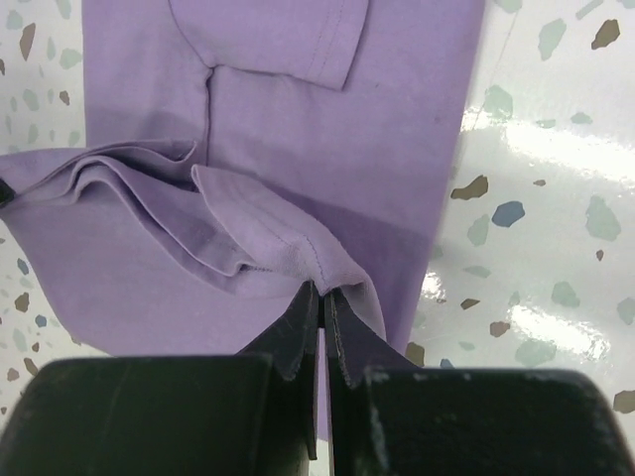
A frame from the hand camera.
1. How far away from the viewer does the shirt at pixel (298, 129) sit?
From where the picture was taken, the shirt at pixel (298, 129) is about 22.7 cm away.
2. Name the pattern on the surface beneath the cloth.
Terrazzo-like speckles
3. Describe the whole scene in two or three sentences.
A purple piece of fabric, which looks like a garment, lies partly folded on a pale speckled surface. Dark gripper jaws reach in from the bottom and pinch a fold of the cloth. Another dark object touches the fabric at the left edge, and bright reflections show on the surface at the right.
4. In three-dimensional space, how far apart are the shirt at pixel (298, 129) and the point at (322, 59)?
The distance of the shirt at pixel (298, 129) from the point at (322, 59) is about 4.0 cm.
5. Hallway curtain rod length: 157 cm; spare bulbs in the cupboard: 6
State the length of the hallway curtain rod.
157 cm
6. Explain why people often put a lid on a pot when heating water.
A lid traps heat and steam, so the water boils faster and uses less energy.
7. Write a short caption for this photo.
A dark gripper pinches a fold of purple fabric on a speckled surface.
